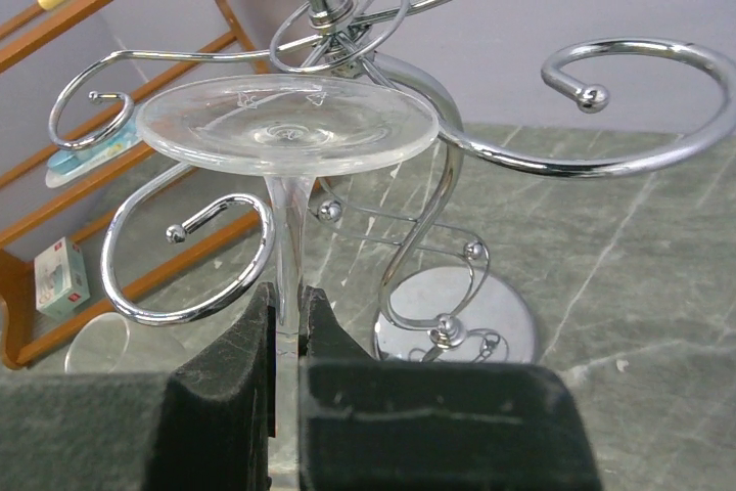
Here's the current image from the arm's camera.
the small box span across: 0.070 m
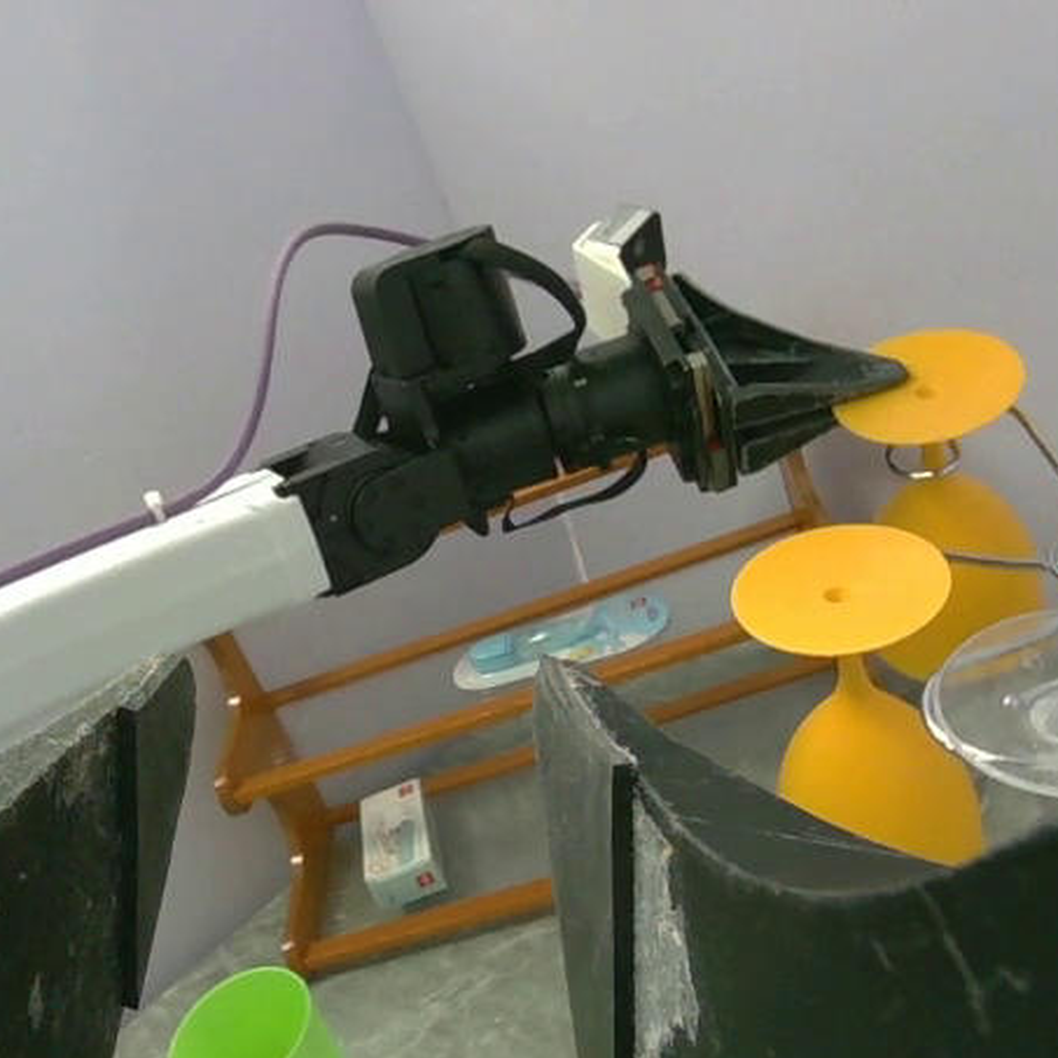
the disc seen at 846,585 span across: 0.074 m
